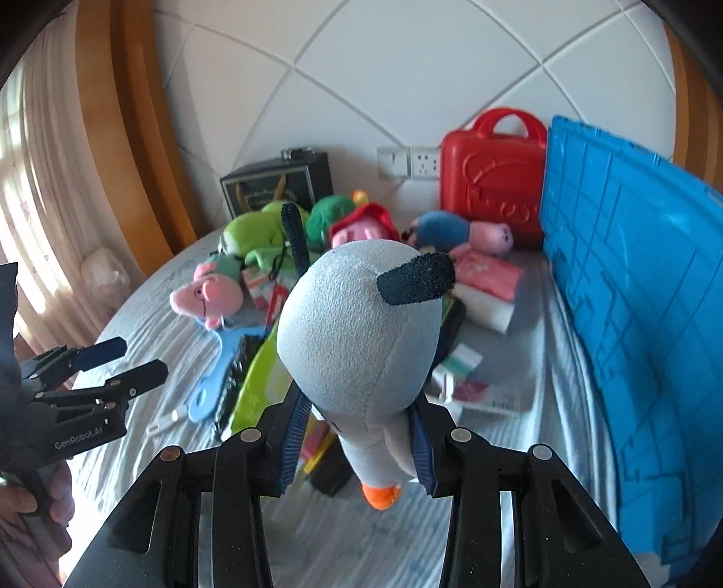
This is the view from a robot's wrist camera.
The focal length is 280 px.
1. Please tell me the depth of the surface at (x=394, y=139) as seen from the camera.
58.3 cm
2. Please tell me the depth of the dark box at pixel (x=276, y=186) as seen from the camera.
61.3 cm
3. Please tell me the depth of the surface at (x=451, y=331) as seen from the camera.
34.8 cm
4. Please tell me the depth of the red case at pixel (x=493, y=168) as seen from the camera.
43.0 cm
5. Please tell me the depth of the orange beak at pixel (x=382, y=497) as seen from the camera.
12.0 cm
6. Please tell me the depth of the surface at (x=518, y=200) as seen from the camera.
45.3 cm
